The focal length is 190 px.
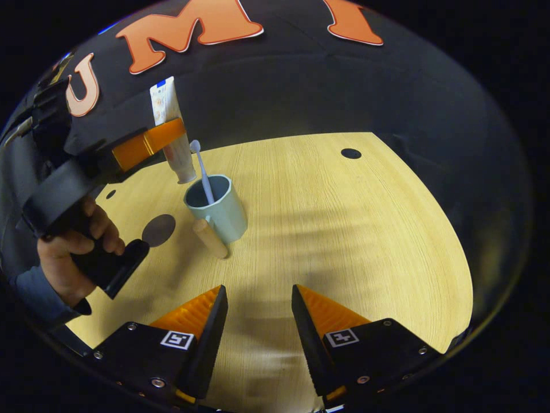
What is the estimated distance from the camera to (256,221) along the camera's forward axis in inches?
12.64

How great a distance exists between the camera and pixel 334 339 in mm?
65

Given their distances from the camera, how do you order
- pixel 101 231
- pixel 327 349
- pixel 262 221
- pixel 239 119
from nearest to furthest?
pixel 327 349, pixel 101 231, pixel 262 221, pixel 239 119

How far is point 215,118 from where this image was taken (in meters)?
0.470

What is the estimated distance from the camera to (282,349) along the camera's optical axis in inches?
6.49

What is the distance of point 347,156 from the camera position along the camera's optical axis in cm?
43.6

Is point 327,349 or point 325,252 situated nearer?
point 327,349

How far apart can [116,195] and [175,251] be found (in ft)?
1.450

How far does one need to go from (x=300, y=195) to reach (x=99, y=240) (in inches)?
12.90

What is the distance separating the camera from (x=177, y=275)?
25.5 cm

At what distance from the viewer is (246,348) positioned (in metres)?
0.166

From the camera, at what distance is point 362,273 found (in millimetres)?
229

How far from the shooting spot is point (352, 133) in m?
0.524

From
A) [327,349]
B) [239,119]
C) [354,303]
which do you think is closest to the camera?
[327,349]

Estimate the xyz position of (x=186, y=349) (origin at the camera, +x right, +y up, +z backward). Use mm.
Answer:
(-37, -71, -53)

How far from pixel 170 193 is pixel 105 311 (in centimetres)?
36.4

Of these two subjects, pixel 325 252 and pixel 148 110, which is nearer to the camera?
pixel 325 252

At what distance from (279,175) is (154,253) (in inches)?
12.44

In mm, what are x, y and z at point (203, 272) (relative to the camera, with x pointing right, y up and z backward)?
(-108, -113, -256)

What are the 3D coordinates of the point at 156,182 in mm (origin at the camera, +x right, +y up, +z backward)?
(-348, 93, -483)

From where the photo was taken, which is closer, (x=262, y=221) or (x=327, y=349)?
(x=327, y=349)

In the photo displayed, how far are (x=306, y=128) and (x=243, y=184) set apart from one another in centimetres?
29.2

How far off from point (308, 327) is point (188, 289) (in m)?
0.218
